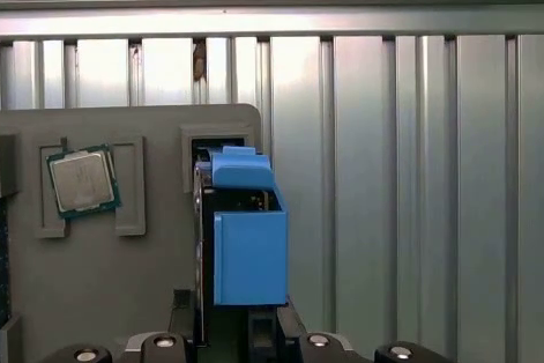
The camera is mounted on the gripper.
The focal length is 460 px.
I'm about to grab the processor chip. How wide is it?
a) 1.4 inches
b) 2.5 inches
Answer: a
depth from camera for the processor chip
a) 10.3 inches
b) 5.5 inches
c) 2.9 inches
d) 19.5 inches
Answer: a
